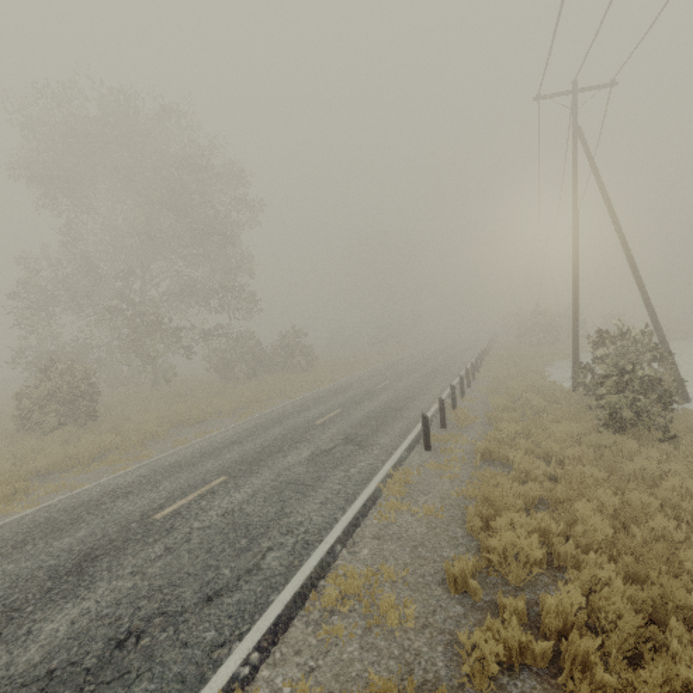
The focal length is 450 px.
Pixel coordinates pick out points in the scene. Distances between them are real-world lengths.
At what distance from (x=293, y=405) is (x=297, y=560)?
13329 millimetres

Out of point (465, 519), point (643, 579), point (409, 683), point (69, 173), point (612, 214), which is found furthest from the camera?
point (69, 173)

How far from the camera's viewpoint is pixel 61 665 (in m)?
5.25

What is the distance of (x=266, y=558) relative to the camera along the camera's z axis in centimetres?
715

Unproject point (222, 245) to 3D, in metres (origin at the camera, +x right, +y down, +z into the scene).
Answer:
(-7.01, -5.83, 26.12)

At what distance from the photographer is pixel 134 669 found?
5097 millimetres

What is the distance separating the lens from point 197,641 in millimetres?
5457

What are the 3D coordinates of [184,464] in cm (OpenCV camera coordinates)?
(-432, 317, 1256)

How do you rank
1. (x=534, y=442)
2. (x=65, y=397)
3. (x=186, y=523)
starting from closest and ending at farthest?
(x=186, y=523) < (x=534, y=442) < (x=65, y=397)

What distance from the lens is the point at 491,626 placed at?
4.95m

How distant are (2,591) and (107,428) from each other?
12796mm

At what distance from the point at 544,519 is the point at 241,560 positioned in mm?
4882

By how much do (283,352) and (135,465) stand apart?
21215mm

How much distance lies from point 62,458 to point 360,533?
1097 centimetres

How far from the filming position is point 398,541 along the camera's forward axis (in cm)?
764

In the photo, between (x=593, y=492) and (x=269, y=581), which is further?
(x=593, y=492)

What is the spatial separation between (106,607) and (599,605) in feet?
20.5

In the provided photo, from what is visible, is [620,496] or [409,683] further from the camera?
[620,496]

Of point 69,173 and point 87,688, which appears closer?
point 87,688

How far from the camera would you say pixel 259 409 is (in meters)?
20.8

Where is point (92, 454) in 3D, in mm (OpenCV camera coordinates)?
(-7853, 3344, 14643)

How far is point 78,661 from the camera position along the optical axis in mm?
5295
